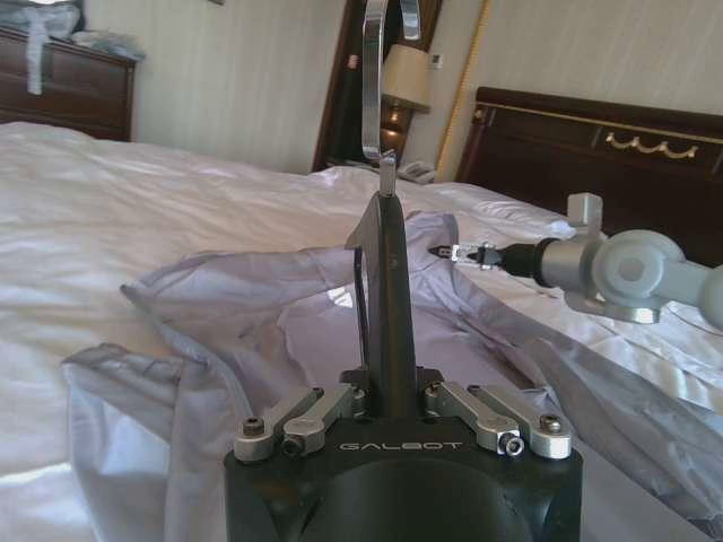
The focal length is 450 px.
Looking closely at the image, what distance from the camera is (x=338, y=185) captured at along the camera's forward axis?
6.217 feet

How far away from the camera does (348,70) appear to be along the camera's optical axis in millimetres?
3769

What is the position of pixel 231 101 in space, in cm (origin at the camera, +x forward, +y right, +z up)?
(349.0, -104.0, 138.3)

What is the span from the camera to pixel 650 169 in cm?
180.9

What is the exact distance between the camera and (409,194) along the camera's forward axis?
5.323ft

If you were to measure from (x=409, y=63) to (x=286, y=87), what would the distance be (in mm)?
1442

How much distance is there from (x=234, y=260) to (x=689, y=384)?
0.754m

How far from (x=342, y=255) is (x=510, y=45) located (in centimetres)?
224.6

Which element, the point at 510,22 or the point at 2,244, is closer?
the point at 2,244

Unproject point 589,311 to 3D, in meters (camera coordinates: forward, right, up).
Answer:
(0.542, 0.276, -0.042)

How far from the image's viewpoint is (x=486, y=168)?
2.463 m

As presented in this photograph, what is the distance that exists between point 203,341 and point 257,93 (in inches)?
140.77

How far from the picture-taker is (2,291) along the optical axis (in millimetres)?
494

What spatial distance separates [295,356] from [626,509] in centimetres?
33.2

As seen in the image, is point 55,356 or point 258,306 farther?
point 258,306

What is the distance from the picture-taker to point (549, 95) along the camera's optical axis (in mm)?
2138

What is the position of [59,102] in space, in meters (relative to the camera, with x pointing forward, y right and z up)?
(2.505, -1.724, 0.991)

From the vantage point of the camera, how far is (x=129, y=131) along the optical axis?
9.103ft

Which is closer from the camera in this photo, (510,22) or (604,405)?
(604,405)

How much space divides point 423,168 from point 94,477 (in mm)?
2560

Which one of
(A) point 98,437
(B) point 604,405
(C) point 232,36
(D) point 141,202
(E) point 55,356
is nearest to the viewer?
(A) point 98,437

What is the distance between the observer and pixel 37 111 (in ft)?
8.107

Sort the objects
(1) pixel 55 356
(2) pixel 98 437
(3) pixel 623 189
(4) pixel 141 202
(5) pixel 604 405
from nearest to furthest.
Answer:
1. (2) pixel 98 437
2. (1) pixel 55 356
3. (5) pixel 604 405
4. (4) pixel 141 202
5. (3) pixel 623 189
